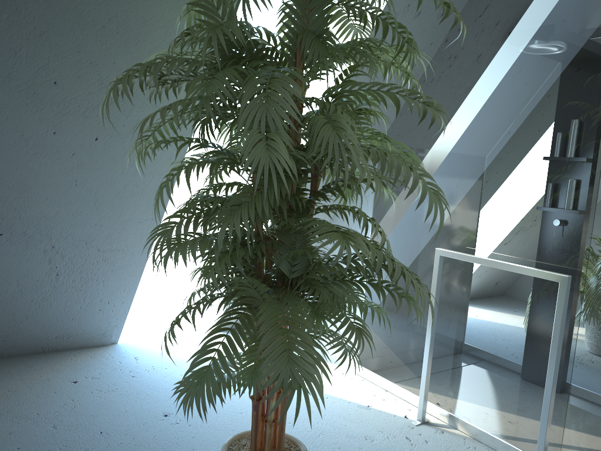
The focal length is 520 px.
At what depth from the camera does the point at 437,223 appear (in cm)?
261

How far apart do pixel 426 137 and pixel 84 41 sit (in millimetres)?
1645

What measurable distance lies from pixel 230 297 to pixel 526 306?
1336 mm

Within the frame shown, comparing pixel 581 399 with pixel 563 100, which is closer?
pixel 563 100

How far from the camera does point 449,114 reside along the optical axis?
2551 mm

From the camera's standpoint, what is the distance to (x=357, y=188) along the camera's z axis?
1469 millimetres

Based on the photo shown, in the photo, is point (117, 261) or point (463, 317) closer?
point (463, 317)

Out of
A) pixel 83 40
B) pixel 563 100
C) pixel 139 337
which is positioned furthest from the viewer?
pixel 139 337

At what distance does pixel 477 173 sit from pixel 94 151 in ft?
5.62

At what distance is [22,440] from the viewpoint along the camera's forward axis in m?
2.11

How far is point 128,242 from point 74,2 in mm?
1255

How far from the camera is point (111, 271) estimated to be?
109 inches

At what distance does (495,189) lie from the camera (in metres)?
2.35

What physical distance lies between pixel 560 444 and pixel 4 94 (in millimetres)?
2521

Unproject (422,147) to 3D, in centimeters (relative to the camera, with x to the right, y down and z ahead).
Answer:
(63, -41, 269)

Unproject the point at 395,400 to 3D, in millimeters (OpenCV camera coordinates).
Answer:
(504, 931, 2767)

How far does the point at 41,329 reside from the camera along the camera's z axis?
2.87 m

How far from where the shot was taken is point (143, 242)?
272cm

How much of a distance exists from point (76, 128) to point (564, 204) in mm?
1984

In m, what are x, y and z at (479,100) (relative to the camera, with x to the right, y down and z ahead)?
(0.83, -0.58, 2.41)

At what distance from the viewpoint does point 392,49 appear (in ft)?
5.68

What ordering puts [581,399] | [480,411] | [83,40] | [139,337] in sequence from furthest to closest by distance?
[139,337] → [581,399] → [480,411] → [83,40]

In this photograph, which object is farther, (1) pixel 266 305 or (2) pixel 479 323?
(2) pixel 479 323
